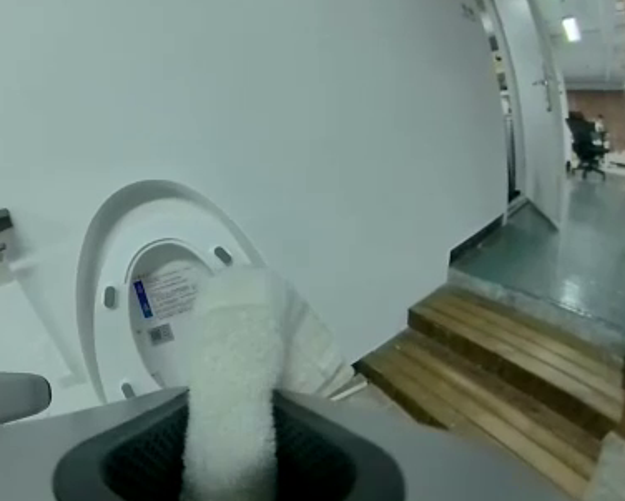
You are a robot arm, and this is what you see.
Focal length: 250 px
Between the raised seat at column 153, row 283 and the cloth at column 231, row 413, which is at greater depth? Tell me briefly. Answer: Probably the raised seat.
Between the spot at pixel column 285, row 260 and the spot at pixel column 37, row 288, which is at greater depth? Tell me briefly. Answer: Probably the spot at pixel column 285, row 260.
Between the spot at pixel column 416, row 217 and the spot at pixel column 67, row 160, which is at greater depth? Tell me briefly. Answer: Probably the spot at pixel column 416, row 217.
